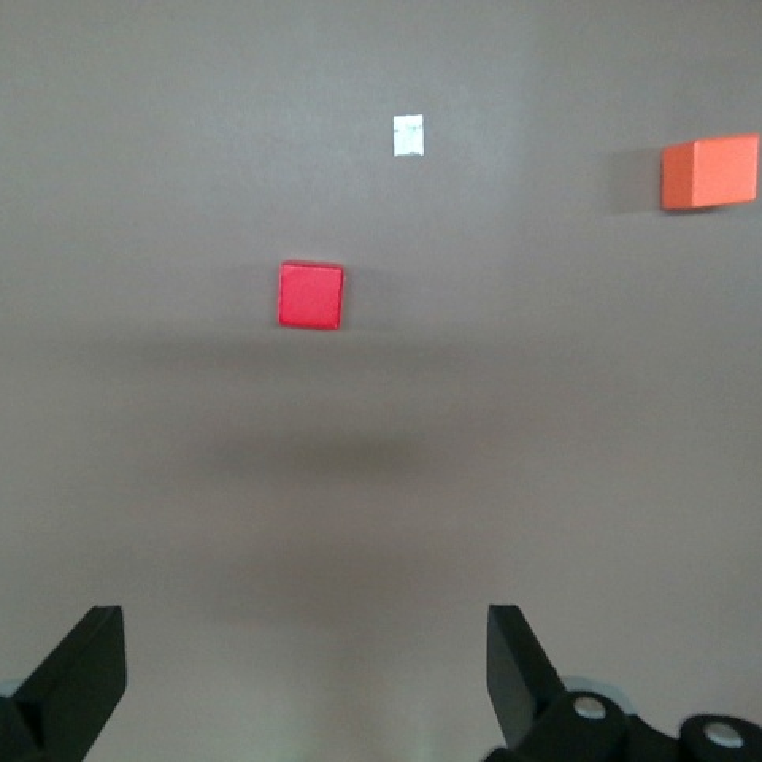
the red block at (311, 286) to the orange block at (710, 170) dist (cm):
31.6
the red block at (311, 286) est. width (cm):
4.8
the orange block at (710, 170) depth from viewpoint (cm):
46.4
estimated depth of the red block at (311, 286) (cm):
47.9
